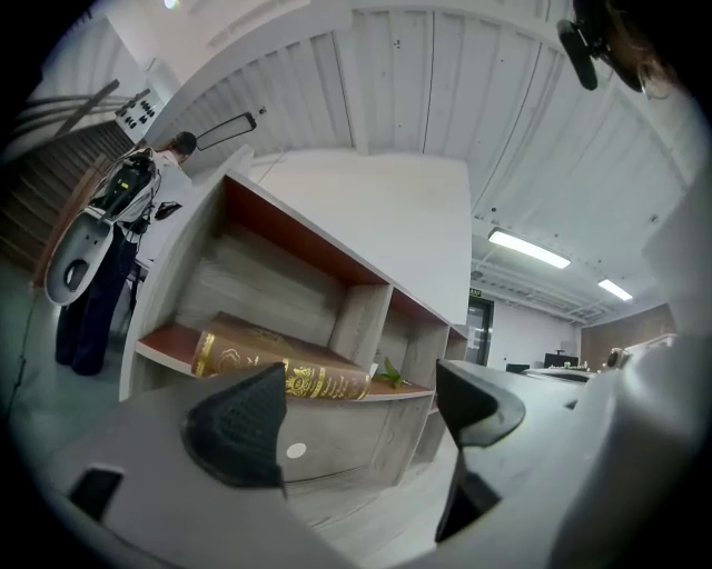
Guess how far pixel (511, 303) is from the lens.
Somewhere near 3.02 m.
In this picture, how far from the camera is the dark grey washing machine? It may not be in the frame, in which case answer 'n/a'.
n/a
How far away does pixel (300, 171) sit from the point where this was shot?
The depth is 1.41 m.
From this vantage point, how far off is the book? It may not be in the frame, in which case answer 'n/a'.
Roughly 0.18 m.
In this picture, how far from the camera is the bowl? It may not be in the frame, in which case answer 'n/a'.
n/a
